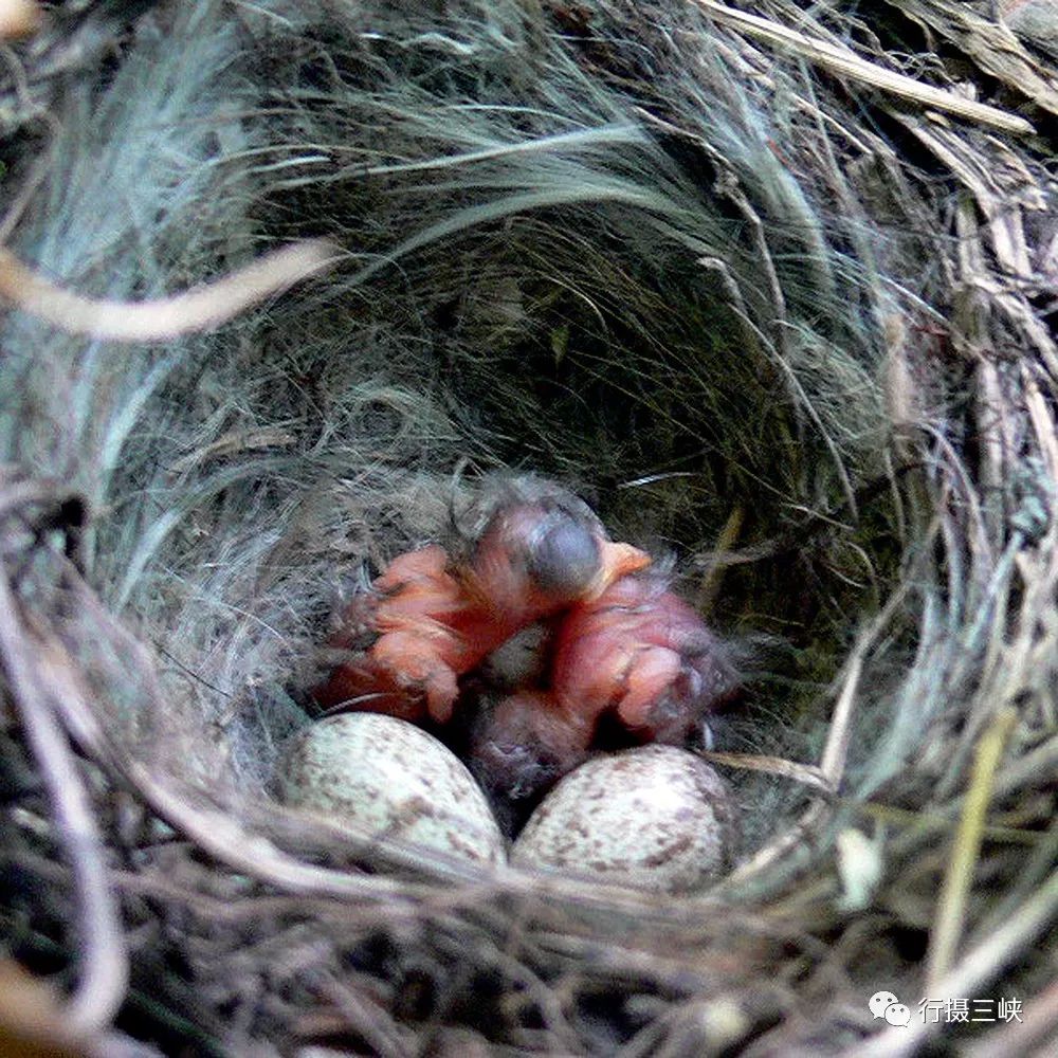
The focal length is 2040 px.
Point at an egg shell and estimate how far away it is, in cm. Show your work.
Pixel: (389, 785)
Edges: (290, 745), (502, 836)
Size in the image = √((502 − 290)² + (836 − 745)²) = 231 px
Real size ≈ 2.0 cm
Distance from the camera = focal length × real size / size in the image = 2040 × 2.0 / 231 = 17.7 cm
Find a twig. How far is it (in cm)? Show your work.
Pixel: (966, 850)
Edges: (930, 993), (1002, 710)
Size in the image = √((1002 − 930)² + (993 − 710)²) = 292 px
Real size ≈ 2.1 cm
Distance from the camera = focal length × real size / size in the image = 2040 × 2.1 / 292 = 14.7 cm
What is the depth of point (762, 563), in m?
0.212
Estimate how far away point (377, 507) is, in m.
0.225
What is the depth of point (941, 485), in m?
0.186
